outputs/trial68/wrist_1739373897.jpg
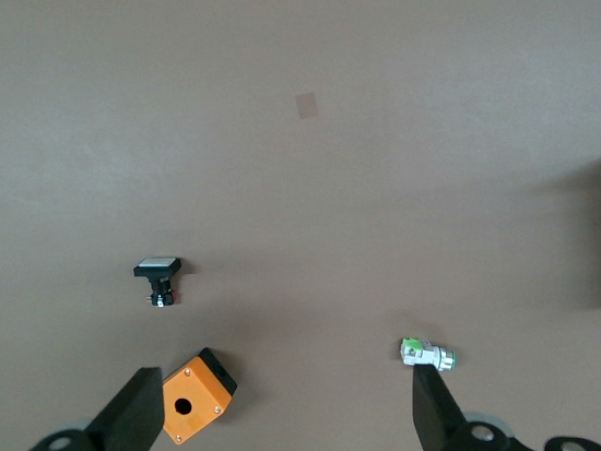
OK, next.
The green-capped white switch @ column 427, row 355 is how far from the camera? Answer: ~0.511 m.
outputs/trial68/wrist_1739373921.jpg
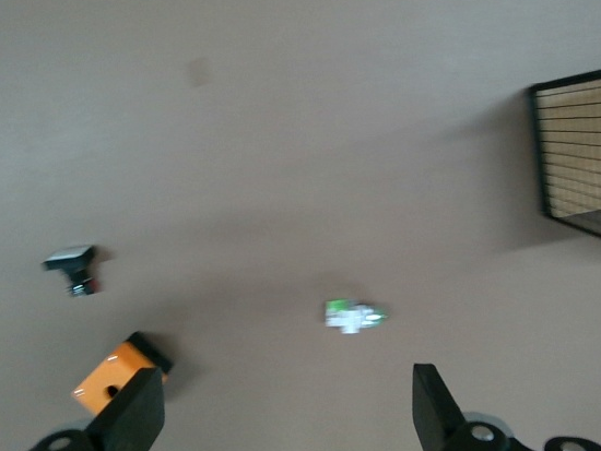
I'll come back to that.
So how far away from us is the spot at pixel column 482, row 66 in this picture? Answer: ~0.467 m.
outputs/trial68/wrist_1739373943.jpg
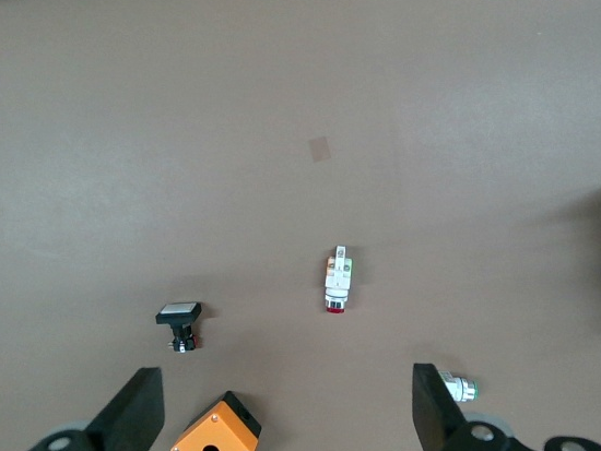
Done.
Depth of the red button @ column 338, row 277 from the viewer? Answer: ~0.519 m.
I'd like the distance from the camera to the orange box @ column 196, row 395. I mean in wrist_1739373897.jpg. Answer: ~0.517 m.
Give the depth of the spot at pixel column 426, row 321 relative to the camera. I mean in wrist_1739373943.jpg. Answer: ~0.546 m.
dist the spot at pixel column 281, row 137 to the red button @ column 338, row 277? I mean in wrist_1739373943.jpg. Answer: ~0.193 m.
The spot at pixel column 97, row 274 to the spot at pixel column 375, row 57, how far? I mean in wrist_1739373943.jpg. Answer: ~0.466 m.
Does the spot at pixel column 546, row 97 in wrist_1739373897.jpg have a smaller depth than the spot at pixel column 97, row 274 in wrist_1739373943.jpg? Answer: Yes.
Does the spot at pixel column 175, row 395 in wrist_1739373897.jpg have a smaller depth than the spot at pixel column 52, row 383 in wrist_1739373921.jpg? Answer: Yes.
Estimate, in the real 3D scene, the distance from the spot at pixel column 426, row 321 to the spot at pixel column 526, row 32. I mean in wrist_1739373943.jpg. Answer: ~0.385 m.
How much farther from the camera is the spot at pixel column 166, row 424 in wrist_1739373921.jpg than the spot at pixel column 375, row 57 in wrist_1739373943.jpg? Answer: 0.082 m.
